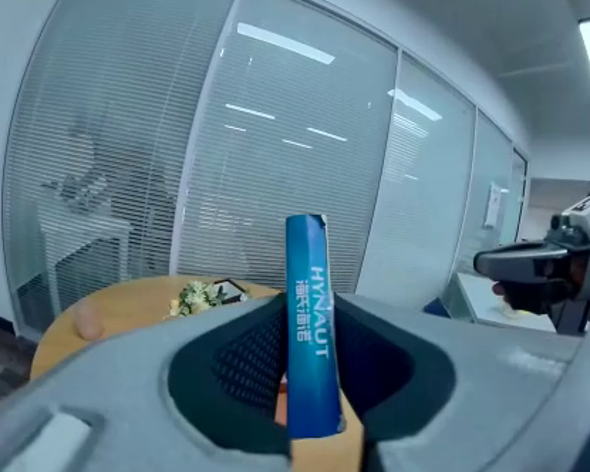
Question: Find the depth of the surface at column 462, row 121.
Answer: Approximately 144.8 cm.

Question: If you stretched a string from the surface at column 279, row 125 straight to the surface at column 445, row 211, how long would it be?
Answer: Approximately 155.8 cm.

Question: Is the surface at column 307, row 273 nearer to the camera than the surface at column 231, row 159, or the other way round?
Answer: The surface at column 307, row 273.

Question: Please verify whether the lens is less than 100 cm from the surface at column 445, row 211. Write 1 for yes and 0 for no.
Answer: 0

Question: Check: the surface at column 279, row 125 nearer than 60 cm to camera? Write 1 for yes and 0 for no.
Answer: 0

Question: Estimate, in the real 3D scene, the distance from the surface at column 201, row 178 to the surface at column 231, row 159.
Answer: Approximately 16.8 cm.

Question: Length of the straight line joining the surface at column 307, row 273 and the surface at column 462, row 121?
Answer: Approximately 228.4 cm.

